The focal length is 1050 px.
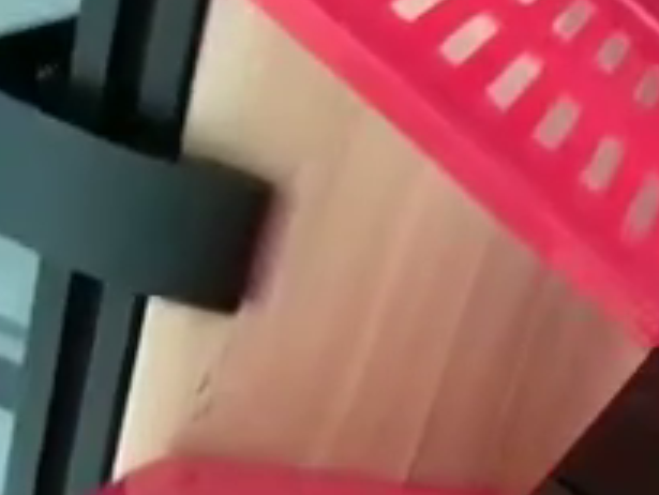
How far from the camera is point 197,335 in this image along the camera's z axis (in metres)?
0.20

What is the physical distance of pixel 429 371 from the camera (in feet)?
0.60

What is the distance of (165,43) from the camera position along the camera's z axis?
181 mm

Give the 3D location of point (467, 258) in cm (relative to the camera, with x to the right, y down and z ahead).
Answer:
(2.3, 0.2, 17.3)

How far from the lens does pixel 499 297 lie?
174mm

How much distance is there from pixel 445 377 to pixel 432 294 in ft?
0.05

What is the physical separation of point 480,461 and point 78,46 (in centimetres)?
9.8

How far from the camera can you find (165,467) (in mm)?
206

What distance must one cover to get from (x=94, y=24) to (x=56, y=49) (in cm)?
2.1

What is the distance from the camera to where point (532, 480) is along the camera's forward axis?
184mm

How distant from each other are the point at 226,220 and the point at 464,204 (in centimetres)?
4.1

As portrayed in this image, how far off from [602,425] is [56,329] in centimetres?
14.4

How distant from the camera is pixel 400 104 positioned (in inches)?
4.27

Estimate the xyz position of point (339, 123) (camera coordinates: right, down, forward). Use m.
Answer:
(0.002, -0.020, 0.173)

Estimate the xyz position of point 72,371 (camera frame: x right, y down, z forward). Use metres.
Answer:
(-0.045, 0.023, 0.211)

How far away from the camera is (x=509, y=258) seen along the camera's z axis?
0.559 feet

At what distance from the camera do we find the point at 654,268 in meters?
0.11

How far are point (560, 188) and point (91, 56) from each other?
0.10 m
